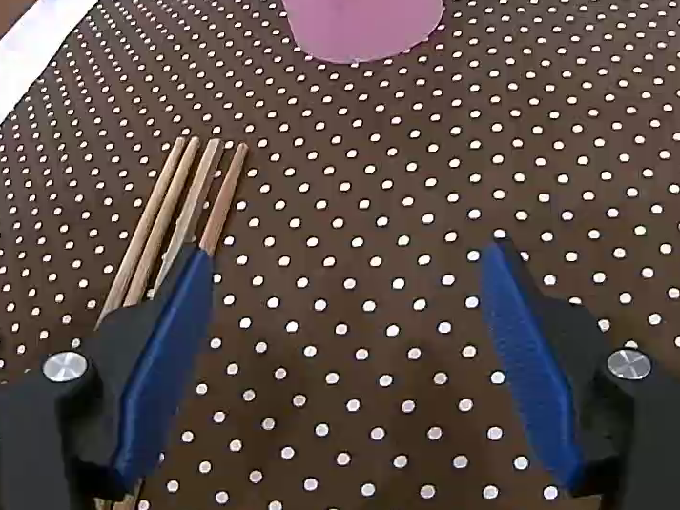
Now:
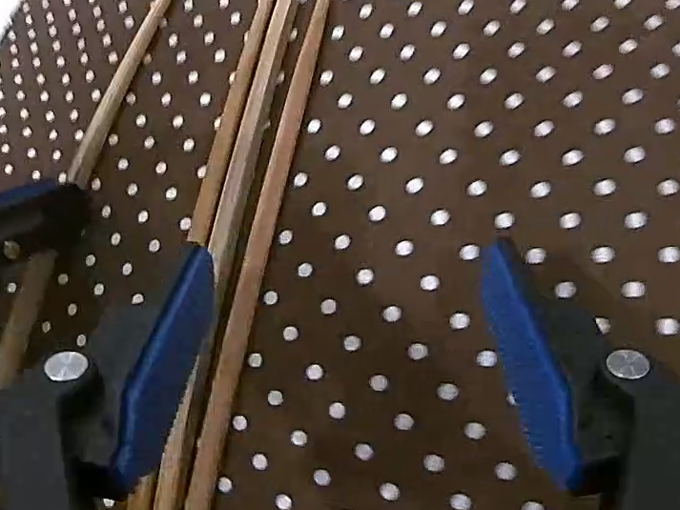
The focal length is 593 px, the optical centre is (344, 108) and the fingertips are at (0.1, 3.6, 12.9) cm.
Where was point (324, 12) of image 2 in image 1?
[243, 157]
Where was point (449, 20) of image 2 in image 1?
[337, 165]
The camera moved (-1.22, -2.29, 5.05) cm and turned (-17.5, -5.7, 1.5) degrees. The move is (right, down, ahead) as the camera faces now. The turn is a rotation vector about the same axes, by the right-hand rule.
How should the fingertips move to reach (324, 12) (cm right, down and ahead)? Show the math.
Match in image 1: (243, 157)
Lens distortion: small
Corrected for the turn = (243, 157) rotated by (17.5, 5.7, -1.5) degrees = (301, -24)
Shift in y = -24 - 12 = -36 px
Pixels from centre = -24 - 108 = -132 px
Depth = (focal length × move down - pixels from centre × move ahead) / shift = (593 × (-2.29) - (-132) × 5.05) / (-36) = (-1357.97 - (-666.6)) / (-36) = -691.37 / (-36) = 19.2 cm
Right of the camera = (x - centre x) × depth / focal length = (324 - 344) × 19.2 / 593 = -0.6 cm
Down from the camera = (y - centre y) × depth / focal length = (12 - 108) × 19.2 / 593 = -3.1 cm
Offset = (right, down, depth) - fingertips = (-0.6, -3.1, 19.2) - (0.1, 3.6, 12.9) = (-0.7, -6.7, 6.3) cm
Between the fingers? no
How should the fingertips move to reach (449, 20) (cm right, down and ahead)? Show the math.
Match in image 1: (337, 165)
Lens distortion: small
Corrected for the turn = (337, 165) rotated by (17.5, 5.7, -1.5) degrees = (396, -19)
Shift in x = 396 - 449 = -53 px
Pixels from centre = 396 - 344 = 52 px
Depth = (focal length × move right - pixels from centre × move ahead) / shift = (593 × (-1.22) - 52 × 5.05) / (-53) = (-723.46 - 262.6) / (-53) = -986.06 / (-53) = 18.6 cm
Right of the camera = (x - centre x) × depth / focal length = (449 - 344) × 18.6 / 593 = 3.3 cm
Down from the camera = (y - centre y) × depth / focal length = (20 - 108) × 18.6 / 593 = -2.8 cm
Offset = (right, down, depth) - fingertips = (3.3, -2.8, 18.6) - (0.1, 3.6, 12.9) = (3.2, -6.4, 5.7) cm
Between the fingers? no
